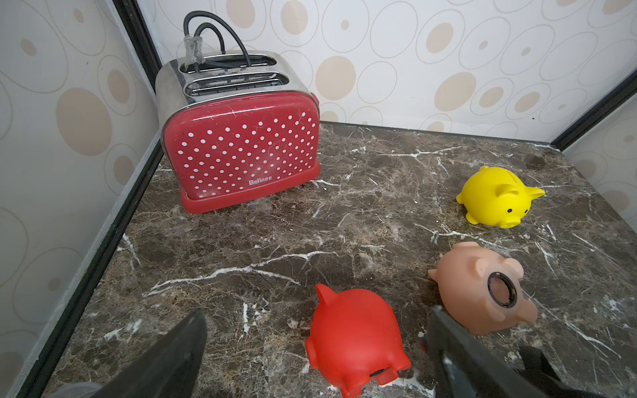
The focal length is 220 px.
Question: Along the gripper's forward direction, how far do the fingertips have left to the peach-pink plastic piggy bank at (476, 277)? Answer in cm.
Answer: 16.4 centimeters.

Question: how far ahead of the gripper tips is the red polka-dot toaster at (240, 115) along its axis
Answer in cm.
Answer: 26.6 centimeters.

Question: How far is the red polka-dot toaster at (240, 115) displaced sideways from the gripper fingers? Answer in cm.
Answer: 10.5 centimeters left.

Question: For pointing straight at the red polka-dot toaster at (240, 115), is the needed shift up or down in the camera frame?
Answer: Up.

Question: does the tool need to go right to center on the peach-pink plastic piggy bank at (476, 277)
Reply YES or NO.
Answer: YES.

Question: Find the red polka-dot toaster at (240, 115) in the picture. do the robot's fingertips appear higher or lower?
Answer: Lower.

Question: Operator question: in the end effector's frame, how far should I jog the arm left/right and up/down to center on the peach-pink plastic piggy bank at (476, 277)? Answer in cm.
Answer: 22.1 centimeters right, 13.9 centimeters down.

